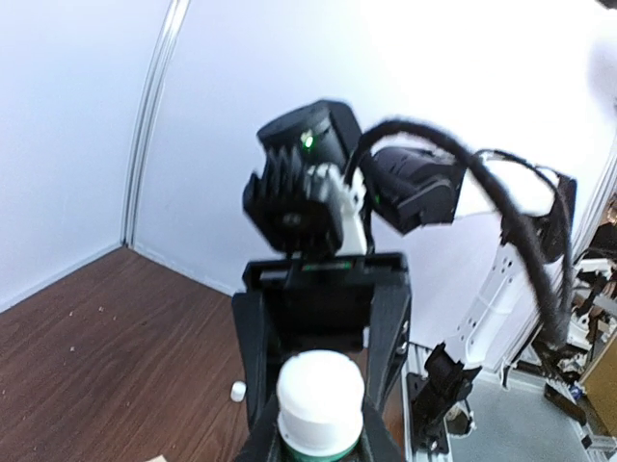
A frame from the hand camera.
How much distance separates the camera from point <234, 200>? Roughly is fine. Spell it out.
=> six hundred eighty-eight millimetres
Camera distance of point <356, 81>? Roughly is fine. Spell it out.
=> five hundred seventy-three millimetres
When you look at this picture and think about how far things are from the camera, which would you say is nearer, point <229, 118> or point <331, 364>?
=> point <331, 364>
